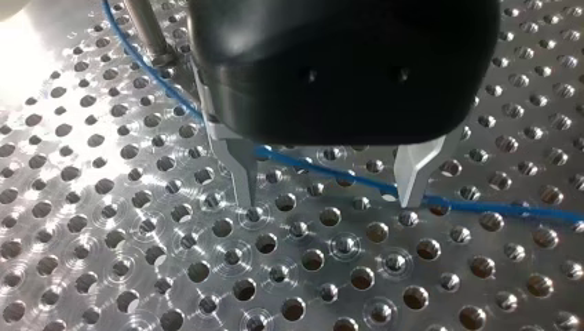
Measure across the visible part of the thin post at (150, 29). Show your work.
True span ≈ 1.1 cm
Opposite edges: (139, 35), (159, 26)
Apparent span = √((159 − 139)² + (35 − 26)²) = 22 px
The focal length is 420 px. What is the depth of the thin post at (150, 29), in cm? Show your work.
Distance from the camera = focal length × true span ÷ apparent span = 420 × 1.1 ÷ 22 = 21.0 cm
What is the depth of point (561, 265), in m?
0.155
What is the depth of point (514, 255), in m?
0.160
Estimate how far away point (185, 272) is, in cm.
16.6
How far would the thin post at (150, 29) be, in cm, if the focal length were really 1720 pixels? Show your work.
Distance from the camera = focal length × true span ÷ apparent span = 1720 × 1.1 ÷ 22 = 86.0 cm
